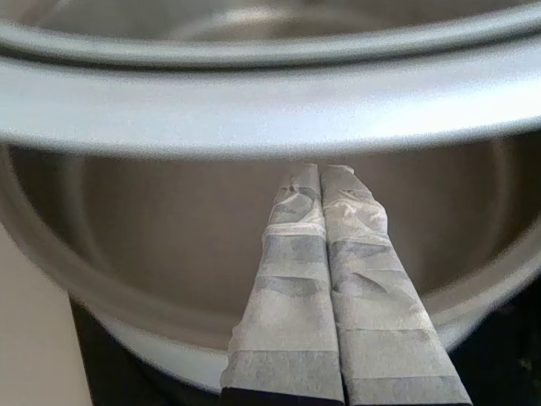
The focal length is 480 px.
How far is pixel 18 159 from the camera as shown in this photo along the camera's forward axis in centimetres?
24.3

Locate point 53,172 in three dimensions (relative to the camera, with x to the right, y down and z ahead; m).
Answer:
(-0.128, -0.018, 0.286)

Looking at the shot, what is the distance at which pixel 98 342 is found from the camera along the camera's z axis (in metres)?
0.290

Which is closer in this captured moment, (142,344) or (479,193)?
(142,344)

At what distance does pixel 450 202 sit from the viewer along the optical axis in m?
0.308

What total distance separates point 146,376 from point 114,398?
0.020 metres

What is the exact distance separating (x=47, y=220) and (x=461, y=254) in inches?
9.04

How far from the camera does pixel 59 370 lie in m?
0.281

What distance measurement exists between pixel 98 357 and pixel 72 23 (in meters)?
0.209

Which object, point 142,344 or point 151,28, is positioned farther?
point 151,28

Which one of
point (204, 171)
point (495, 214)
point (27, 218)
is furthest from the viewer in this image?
point (204, 171)

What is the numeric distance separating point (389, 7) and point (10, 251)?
332 mm

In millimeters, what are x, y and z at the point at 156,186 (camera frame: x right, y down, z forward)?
(-80, -11, 341)

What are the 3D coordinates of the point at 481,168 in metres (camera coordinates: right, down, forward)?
(0.134, -0.022, 0.306)

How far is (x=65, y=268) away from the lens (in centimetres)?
19.6

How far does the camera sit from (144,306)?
186 mm

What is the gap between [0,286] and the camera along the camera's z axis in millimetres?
314

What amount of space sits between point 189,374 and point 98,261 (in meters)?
0.088

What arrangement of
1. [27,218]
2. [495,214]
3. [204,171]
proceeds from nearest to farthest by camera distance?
[27,218] < [495,214] < [204,171]

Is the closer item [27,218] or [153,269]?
[27,218]

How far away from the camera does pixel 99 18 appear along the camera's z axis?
33.0cm

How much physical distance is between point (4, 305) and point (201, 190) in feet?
0.478

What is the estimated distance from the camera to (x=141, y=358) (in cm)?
28.3
